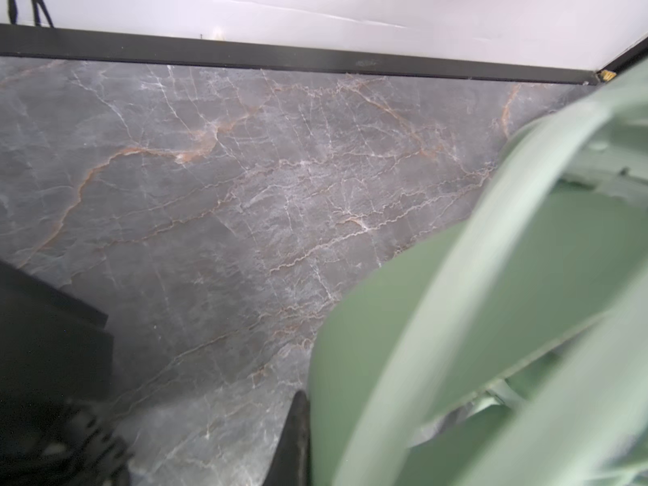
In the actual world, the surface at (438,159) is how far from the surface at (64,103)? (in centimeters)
Approx. 24.4 cm.

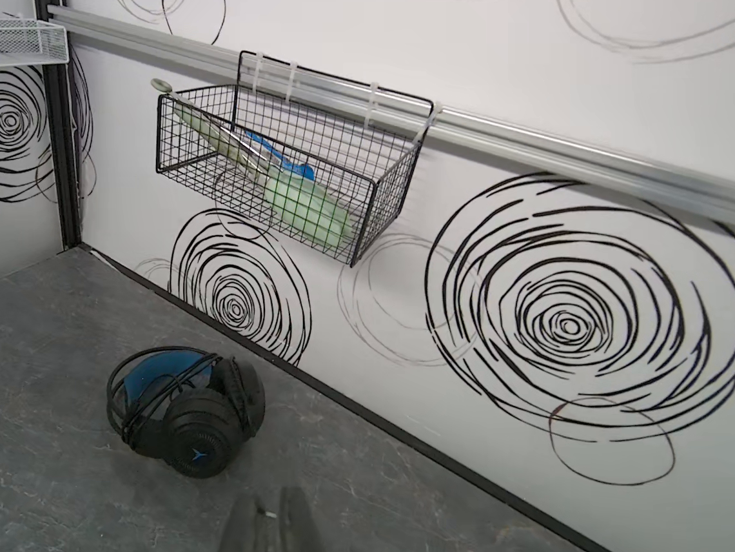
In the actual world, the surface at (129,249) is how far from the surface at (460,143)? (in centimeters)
Approx. 67.7 cm.

